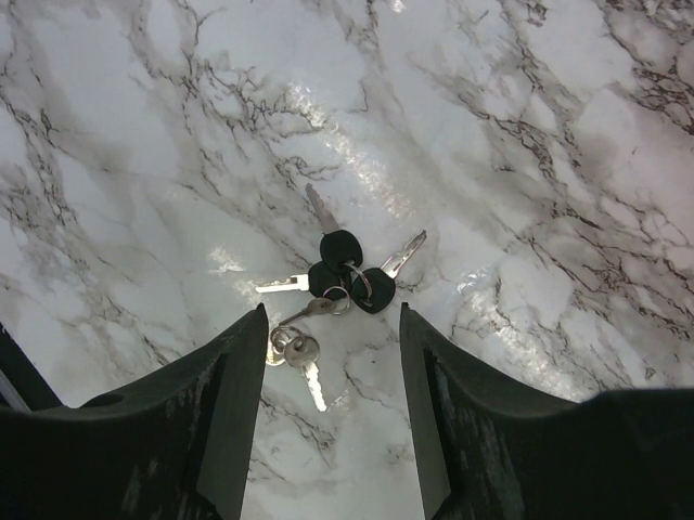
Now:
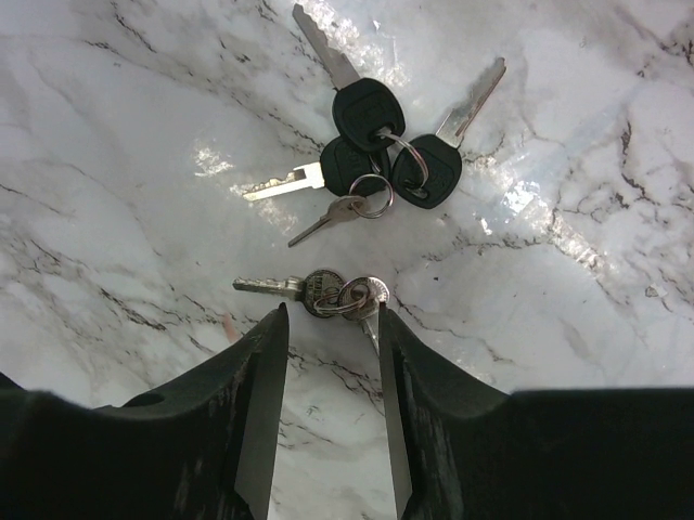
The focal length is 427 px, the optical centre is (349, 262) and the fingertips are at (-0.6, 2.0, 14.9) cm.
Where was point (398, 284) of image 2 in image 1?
[347, 362]
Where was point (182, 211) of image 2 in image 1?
[213, 292]
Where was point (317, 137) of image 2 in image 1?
[308, 259]
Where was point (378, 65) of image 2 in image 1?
[352, 224]
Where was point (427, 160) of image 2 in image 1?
[373, 283]
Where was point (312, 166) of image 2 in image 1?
[303, 276]
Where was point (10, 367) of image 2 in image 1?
[59, 387]
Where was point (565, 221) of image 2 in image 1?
[460, 334]
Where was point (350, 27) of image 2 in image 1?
[338, 200]
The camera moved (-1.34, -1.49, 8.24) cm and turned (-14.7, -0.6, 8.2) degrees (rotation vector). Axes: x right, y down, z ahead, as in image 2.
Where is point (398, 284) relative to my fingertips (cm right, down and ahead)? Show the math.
In image 1: (347, 362)
Lens distortion: small
Without the rotation = (347, 362) rotated by (14.7, 0.6, -8.2) degrees = (358, 250)
Shift in x = 358 - 398 = -40 px
Pixels from centre = 358 - 349 = 9 px
Depth = (focal length * move right - pixels from centre * move ahead) / shift = (427 * (-1.34) - 9 * 8.24) / (-40) = (-572.18 - 74.16) / (-40) = -646.34 / (-40) = 16.2 cm
Right of the camera = (x - centre x) * depth / focal length = (398 - 349) * 16.2 / 427 = 1.9 cm
Down from the camera = (y - centre y) * depth / focal length = (284 - 262) * 16.2 / 427 = 0.8 cm
Offset = (right, down, depth) - fingertips = (1.9, 0.8, 16.2) - (-0.6, 2.0, 14.9) = (2.5, -1.2, 1.3) cm
If I closed now, would that point be between the fingertips? no
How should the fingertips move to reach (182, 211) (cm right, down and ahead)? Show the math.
In image 1: (213, 292)
Lens distortion: small
Without the rotation = (213, 292) rotated by (14.7, 0.6, -8.2) degrees = (214, 201)
Shift in x = 214 - 182 = 32 px
Pixels from centre = 214 - 349 = -135 px
Depth = (focal length * move right - pixels from centre * move ahead) / shift = (427 * (-1.34) - (-135) * 8.24) / 32 = (-572.18 - (-1112.4)) / 32 = 540.22 / 32 = 16.9 cm
Right of the camera = (x - centre x) * depth / focal length = (182 - 349) * 16.9 / 427 = -6.6 cm
Down from the camera = (y - centre y) * depth / focal length = (211 - 262) * 16.9 / 427 = -2.0 cm
Offset = (right, down, depth) - fingertips = (-6.6, -2.0, 16.9) - (-0.6, 2.0, 14.9) = (-6.0, -4.0, 2.0) cm
If I closed now, would that point be between the fingertips? no
